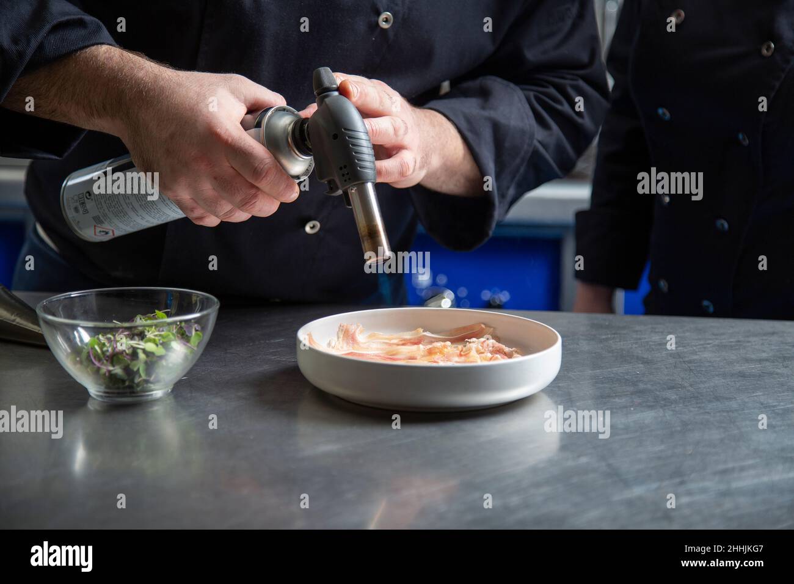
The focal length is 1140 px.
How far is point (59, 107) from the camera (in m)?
1.066
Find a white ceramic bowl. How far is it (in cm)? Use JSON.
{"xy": [429, 374], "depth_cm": 87.5}
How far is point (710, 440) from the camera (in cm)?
87.0
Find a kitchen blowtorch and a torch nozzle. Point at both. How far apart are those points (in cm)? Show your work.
Kitchen blowtorch: at (286, 143), depth ≈ 93.9 cm
Torch nozzle: at (369, 222), depth ≈ 91.7 cm
Gap in the image plane ≈ 9.6 cm
Depth gap = 93.9 - 91.7 = 2.2 cm
Total distance = sqrt(gap in the image plane^2 + depth gap^2) = sqrt(9.6^2 + 2.2^2) = 9.8 cm
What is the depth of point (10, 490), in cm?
77.9
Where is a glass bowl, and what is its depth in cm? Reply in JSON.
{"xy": [127, 338], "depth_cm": 89.7}
